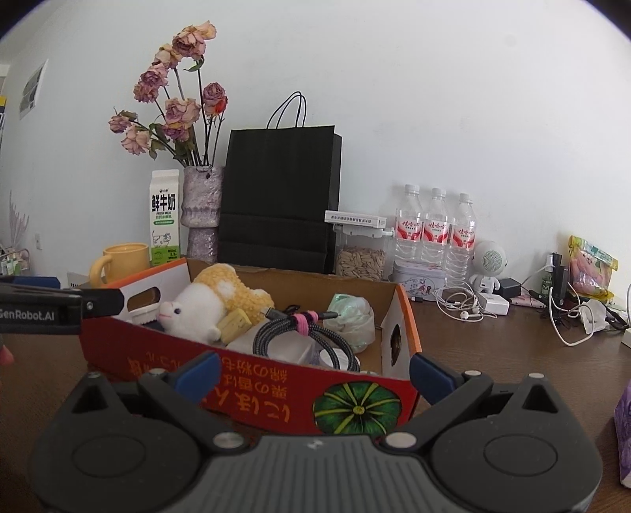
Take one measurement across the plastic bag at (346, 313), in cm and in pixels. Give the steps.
Physical span ≈ 6.7 cm
Opposite edges: (331, 301), (374, 338)
Apparent span = √((374 − 331)² + (338 − 301)²) = 57 px
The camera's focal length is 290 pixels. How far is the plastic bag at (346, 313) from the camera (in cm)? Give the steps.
Distance = focal length × physical span / apparent span = 290 × 6.7 / 57 = 34.1 cm
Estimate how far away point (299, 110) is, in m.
0.624
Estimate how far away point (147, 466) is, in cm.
4.1
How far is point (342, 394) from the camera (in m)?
0.180
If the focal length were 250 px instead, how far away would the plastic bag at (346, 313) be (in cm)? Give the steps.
Distance = focal length × physical span / apparent span = 250 × 6.7 / 57 = 29.4 cm
